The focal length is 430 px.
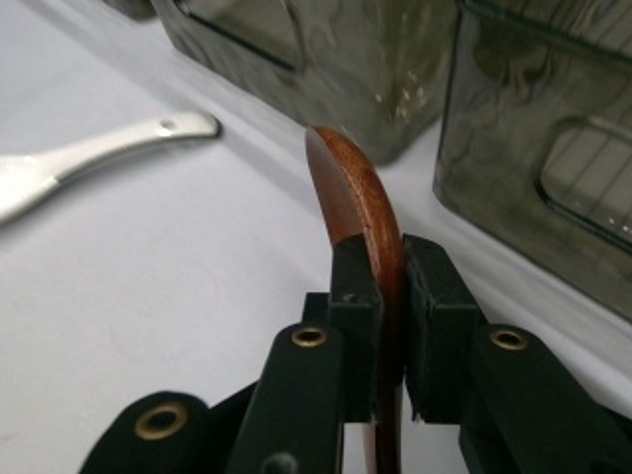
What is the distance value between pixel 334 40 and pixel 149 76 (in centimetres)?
13.4

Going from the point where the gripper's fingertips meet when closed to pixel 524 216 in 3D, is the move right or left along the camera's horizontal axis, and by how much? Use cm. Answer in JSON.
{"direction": "right", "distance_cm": 4.8}

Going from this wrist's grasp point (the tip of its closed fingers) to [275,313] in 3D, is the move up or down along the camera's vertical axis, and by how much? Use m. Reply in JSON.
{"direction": "down", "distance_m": 0.019}

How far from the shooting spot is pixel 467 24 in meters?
0.097

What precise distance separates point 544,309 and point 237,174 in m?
0.126

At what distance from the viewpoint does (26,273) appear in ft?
0.571

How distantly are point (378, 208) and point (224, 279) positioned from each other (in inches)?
3.30

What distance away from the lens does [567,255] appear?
12.5 centimetres

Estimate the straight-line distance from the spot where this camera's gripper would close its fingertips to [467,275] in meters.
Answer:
0.047

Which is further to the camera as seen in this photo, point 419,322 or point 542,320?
point 542,320

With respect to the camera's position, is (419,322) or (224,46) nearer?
(419,322)

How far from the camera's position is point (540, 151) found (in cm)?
10.6

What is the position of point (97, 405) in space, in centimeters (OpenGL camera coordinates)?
(-7.0, -5.4, -14.1)

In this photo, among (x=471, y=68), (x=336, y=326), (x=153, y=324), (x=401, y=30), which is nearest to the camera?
(x=336, y=326)

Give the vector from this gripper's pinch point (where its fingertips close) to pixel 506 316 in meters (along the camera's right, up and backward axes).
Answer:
(0.045, -0.019, -0.021)

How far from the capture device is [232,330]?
0.146 metres

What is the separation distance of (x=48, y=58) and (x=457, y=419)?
0.939ft

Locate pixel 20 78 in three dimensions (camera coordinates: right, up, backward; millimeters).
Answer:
(-163, 88, -247)

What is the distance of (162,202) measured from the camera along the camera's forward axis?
7.15 inches

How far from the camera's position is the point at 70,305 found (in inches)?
6.41

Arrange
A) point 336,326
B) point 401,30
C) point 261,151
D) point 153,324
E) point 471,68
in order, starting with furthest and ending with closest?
point 261,151 → point 153,324 → point 401,30 → point 471,68 → point 336,326

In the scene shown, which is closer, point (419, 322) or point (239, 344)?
point (419, 322)

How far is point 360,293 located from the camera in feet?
0.246

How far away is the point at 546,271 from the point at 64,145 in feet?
0.709

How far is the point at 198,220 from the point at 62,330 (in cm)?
6.2

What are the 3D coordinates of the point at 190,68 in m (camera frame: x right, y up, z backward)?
(-0.065, 0.088, -0.226)

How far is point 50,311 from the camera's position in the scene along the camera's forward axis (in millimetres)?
163
